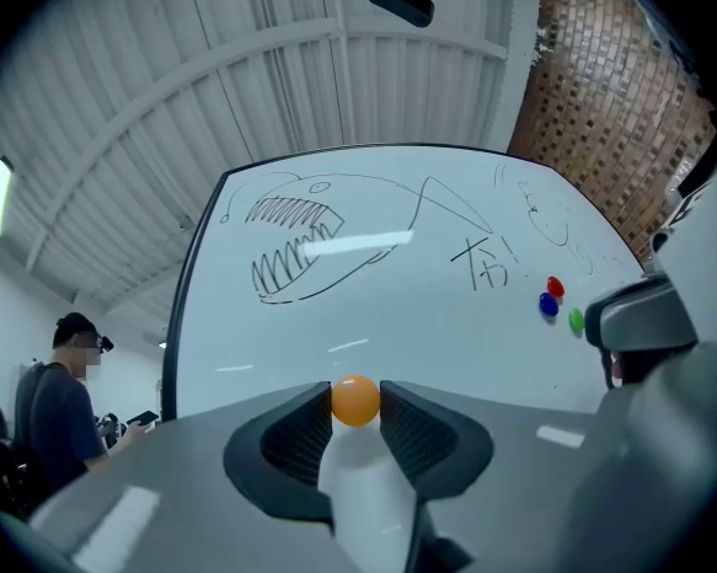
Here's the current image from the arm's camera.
Between the small round orange magnet at [356, 400] and the spot at pixel [271, 182], which is nearer the lens? Reply in plain English.
It looks like the small round orange magnet at [356, 400] is nearer.
What is the depth value of the spot at pixel [237, 288]? Reply in plain English.
Roughly 0.168 metres from the viewpoint.
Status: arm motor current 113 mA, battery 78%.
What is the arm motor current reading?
113 mA
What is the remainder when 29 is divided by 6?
5
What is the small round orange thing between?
It is between the two dark fingers of the gripper.
Say how far the spot at pixel [330, 229] is from the spot at pixel [426, 127]. Reply in plain English.
About 1.835 metres, straight-line.
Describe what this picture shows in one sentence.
A gripper holds a small round orange object in front of a whiteboard with marker drawings, while a person in a dark cap stands off to the left.
At what distance from the camera does the spot at pixel [330, 229] appear? Reply in plain English.
Around 0.213 metres.
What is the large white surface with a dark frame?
A whiteboard
